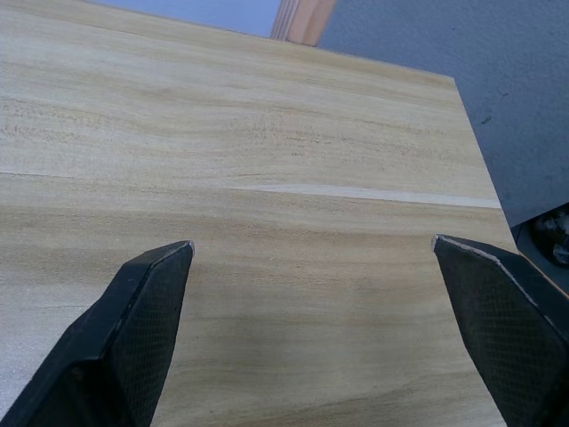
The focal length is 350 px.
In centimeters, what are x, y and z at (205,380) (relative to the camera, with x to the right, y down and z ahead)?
(-2.3, 5.0, 10.1)

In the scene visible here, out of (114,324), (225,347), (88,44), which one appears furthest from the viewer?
(88,44)

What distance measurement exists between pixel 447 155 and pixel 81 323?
173 mm

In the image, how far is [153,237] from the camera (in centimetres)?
11.8

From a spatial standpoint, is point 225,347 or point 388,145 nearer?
point 225,347

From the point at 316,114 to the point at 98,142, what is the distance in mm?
94

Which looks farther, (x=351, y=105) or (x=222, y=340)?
(x=351, y=105)

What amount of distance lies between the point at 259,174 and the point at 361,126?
6.1 centimetres

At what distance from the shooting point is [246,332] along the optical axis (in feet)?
0.36

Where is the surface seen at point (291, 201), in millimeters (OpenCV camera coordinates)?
(2, -4, 138)

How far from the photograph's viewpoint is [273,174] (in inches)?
5.58

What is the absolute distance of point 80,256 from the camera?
0.358 ft

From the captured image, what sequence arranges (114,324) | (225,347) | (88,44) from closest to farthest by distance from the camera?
(114,324), (225,347), (88,44)

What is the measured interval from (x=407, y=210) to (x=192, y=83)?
0.362 feet

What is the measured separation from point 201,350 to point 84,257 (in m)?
0.05

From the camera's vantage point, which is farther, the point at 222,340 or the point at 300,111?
the point at 300,111

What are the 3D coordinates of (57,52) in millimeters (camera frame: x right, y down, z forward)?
(-95, -66, 143)

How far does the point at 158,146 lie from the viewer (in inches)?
5.29

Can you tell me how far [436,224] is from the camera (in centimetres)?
15.2

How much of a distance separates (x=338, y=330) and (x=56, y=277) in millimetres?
91

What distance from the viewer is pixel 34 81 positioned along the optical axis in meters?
0.13

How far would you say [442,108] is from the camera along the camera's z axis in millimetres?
193

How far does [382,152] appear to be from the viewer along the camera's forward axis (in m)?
0.16
